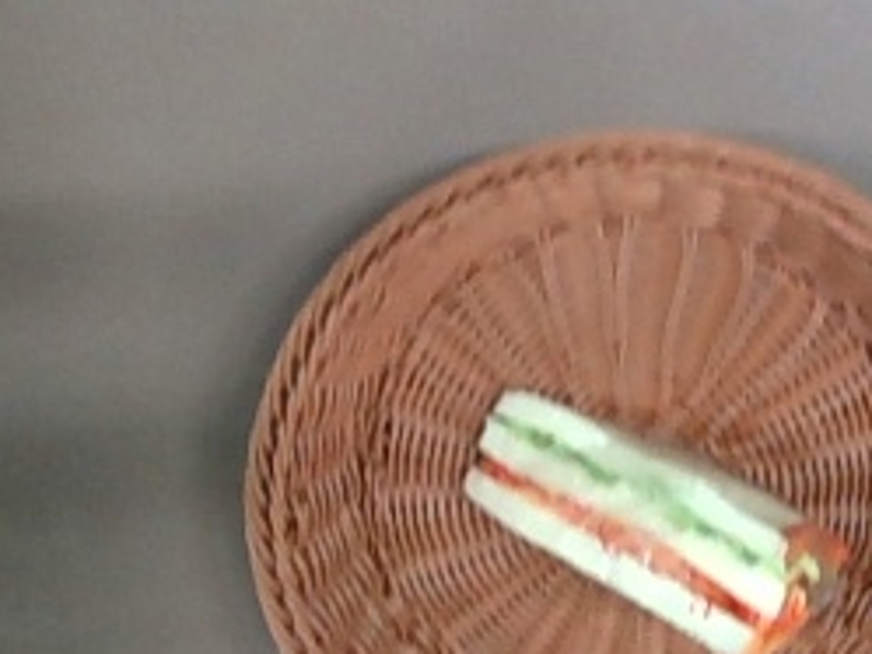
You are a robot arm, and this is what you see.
Measure the width of the sandwich near 656,526 from the image.
=> The sandwich near 656,526: about 5.3cm.
What depth would a depth sensor at the camera report for the basket near 436,309?
=> I'd estimate 54.1cm.
How far would I have to move to get from the basket near 436,309 to the sandwich near 656,526 in a straight line?
=> I get 13.0cm.
What distance is the sandwich near 656,526 from the camera at?
=> Approximately 47.0cm.
